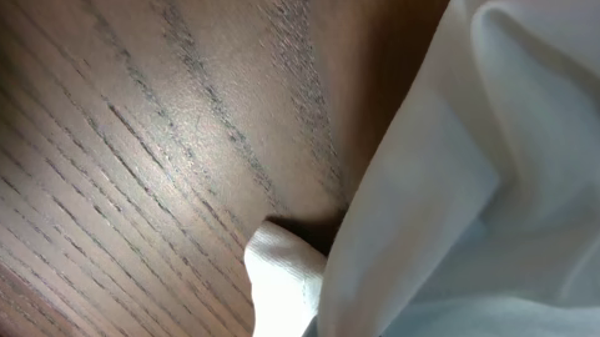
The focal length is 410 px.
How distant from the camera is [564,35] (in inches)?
2.90

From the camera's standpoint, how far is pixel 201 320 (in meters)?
0.123

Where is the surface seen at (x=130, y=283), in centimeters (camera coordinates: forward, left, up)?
(12.0, 4.9, -3.4)

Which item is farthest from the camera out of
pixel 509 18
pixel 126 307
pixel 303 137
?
pixel 126 307

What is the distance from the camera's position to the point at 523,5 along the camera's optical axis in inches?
2.86

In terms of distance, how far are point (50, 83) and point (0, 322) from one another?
0.087 metres

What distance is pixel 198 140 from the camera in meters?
0.098

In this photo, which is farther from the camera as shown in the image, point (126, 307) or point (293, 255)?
point (126, 307)

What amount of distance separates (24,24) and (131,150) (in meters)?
0.033

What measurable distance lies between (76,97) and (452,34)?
0.084m

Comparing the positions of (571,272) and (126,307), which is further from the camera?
(126,307)

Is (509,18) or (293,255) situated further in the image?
(293,255)

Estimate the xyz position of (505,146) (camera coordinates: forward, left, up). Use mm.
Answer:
(84, -44, 5)

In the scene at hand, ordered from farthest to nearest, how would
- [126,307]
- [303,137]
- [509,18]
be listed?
[126,307] > [303,137] > [509,18]

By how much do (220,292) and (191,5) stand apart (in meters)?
0.076

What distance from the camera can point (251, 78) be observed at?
0.090 meters

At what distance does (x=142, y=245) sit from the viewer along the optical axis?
11.3 centimetres

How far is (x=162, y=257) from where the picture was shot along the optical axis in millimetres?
114

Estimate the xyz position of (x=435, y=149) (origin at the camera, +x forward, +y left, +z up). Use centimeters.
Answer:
(8.7, -3.0, 0.4)

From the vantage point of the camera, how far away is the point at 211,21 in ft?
0.284

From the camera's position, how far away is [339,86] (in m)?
0.088

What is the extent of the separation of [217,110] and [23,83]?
0.147 feet
